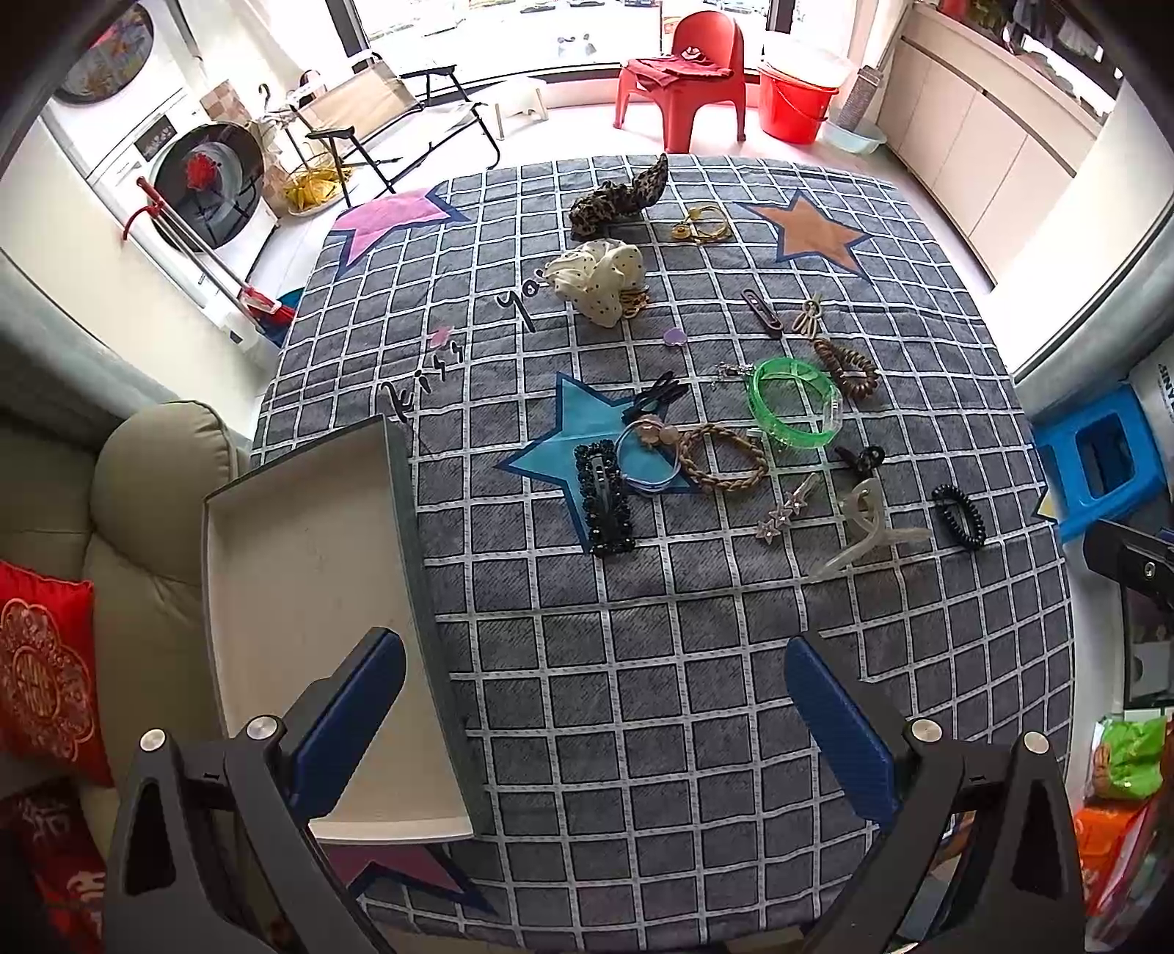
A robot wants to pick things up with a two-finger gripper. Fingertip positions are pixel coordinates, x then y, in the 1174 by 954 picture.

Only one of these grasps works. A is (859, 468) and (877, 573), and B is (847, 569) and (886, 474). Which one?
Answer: A

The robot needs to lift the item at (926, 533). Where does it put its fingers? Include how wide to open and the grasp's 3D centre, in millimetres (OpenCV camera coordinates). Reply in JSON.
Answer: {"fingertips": [[853, 475], [883, 565]], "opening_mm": 68, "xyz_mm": [195, 13, 277]}

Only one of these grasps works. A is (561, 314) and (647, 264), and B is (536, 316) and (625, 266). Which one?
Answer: A

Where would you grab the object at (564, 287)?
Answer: [[542, 268], [649, 279]]

